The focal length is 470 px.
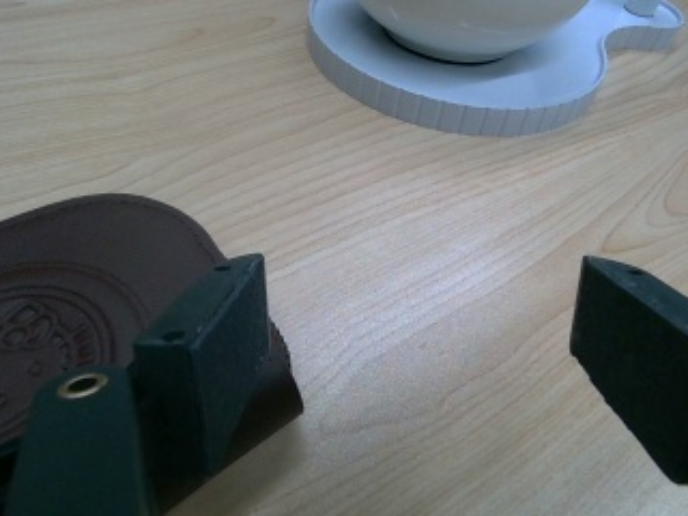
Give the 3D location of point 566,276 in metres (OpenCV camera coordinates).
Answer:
(0.082, 0.007, 0.167)

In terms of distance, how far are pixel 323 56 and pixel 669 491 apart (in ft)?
0.737

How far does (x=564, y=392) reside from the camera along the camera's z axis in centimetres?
13.8

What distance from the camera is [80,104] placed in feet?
0.690

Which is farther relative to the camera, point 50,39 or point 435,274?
point 50,39

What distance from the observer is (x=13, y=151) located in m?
0.188

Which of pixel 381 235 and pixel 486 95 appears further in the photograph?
pixel 486 95

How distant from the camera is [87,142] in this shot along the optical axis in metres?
0.195

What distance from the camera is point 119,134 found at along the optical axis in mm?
199

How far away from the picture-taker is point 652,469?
12.4cm

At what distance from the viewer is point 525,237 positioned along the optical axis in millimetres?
178

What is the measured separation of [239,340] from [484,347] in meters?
0.092

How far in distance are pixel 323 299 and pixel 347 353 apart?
21mm

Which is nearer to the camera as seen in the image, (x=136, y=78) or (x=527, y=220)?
(x=527, y=220)

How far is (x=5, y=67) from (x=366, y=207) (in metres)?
0.180

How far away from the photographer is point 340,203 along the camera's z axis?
0.600 feet

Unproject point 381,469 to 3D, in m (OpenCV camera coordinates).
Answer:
(0.010, 0.056, 0.122)

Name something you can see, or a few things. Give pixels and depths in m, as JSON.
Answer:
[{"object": "dark brown leather pouch", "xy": [39, 323], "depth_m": 0.111}]
